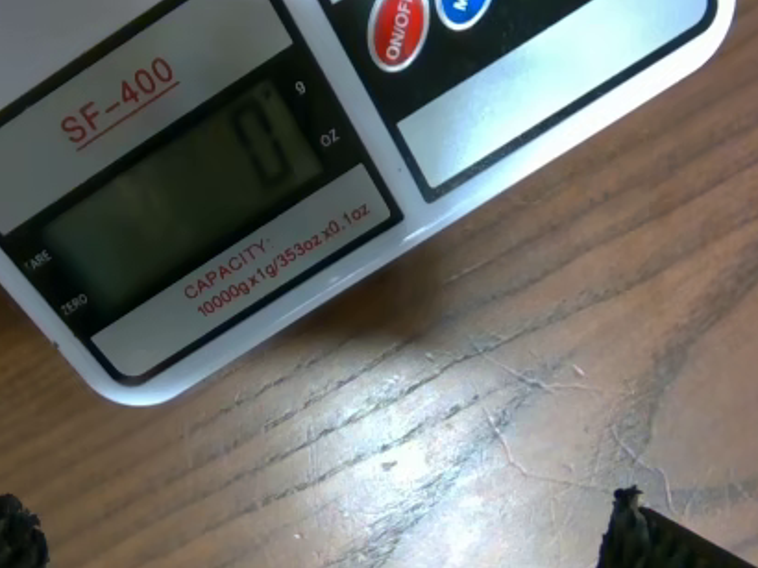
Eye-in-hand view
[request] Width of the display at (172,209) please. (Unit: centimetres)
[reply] Width-wise, the display at (172,209) comes in at 2.2 cm.
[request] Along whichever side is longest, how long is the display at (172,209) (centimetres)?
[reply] The maximum extent of the display at (172,209) is roughly 5.2 cm.
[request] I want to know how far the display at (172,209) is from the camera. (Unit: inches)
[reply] The range from the camera to the display at (172,209) is 4.5 in.
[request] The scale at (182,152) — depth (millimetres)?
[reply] The scale at (182,152) has a depth from the camera of 112 mm.
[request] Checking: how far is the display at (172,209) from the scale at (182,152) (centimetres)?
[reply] In the real scene, the display at (172,209) and the scale at (182,152) are separated by 1.1 cm, point to point.
